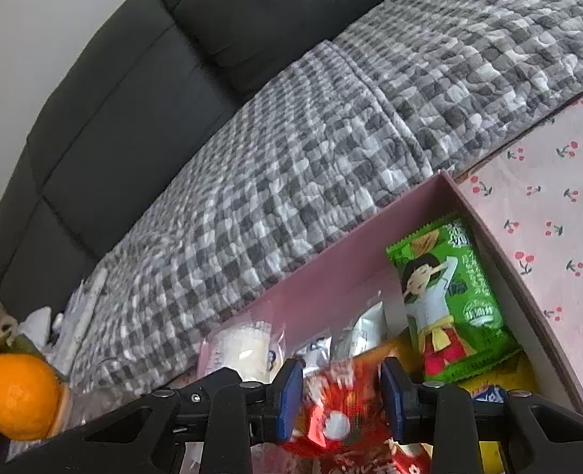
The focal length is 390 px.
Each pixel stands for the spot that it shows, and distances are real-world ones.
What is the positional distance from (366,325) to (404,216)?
0.273 feet

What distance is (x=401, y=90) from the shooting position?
326 mm

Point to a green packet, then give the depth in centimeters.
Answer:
(449, 298), 18.6 centimeters

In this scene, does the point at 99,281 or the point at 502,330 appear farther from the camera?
the point at 99,281

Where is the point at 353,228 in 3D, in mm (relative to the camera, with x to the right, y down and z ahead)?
(49, -7, 311)

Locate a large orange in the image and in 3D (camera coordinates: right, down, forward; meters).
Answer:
(20, 396), at (-0.278, 0.148, 0.307)

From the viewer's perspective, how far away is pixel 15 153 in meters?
1.060

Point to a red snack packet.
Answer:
(342,420)

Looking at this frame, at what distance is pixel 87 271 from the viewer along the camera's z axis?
0.993 m

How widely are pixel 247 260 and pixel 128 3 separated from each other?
2.666ft

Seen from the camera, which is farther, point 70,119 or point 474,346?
point 70,119

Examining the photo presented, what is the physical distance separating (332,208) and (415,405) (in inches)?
9.36

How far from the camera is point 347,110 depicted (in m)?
0.353

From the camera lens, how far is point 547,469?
4.8 cm

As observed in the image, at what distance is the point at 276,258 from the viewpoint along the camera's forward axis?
343 millimetres

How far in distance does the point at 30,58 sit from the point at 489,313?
51.51 inches

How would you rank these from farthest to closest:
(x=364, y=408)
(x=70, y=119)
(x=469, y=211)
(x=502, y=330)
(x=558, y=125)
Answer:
1. (x=70, y=119)
2. (x=558, y=125)
3. (x=469, y=211)
4. (x=502, y=330)
5. (x=364, y=408)

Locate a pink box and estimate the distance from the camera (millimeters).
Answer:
(342,271), 300 millimeters

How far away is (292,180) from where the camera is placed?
13.98 inches

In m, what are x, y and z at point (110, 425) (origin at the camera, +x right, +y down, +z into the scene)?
(-0.041, 0.039, 0.073)

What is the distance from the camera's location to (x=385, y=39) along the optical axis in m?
0.477
